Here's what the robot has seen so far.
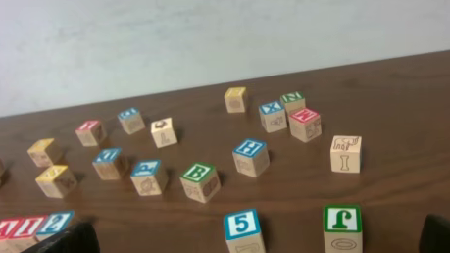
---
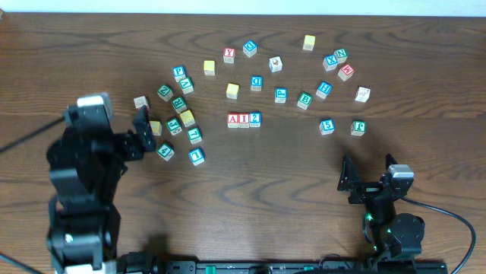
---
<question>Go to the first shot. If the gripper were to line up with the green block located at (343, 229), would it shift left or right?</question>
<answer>Hmm, right.</answer>
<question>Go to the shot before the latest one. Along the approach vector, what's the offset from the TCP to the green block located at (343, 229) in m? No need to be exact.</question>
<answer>The green block located at (343, 229) is 0.13 metres ahead.</answer>
